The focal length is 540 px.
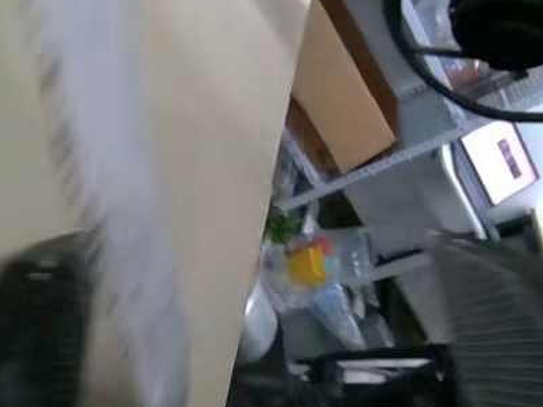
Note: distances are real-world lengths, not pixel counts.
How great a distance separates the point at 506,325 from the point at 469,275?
1.4 cm

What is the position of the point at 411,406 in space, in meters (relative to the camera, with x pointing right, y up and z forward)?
(0.061, -0.090, 0.245)

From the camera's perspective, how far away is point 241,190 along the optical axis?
154mm

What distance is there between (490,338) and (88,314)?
6.2 cm

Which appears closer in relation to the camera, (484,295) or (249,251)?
(484,295)

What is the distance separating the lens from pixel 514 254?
9.1 centimetres

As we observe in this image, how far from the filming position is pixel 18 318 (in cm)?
6.6

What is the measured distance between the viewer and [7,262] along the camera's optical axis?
8.2 cm

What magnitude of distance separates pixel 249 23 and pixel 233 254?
118mm

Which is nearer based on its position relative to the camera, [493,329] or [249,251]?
[493,329]

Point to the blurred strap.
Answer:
(106, 220)

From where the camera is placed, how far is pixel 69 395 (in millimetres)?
74

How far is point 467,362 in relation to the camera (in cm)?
9.2

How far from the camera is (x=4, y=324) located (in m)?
0.07

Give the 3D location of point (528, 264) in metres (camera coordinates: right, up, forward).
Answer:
(0.039, -0.009, 0.087)

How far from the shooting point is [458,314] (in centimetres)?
9.8

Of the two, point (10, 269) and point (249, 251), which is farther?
point (249, 251)

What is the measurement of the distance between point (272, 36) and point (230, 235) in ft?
0.41
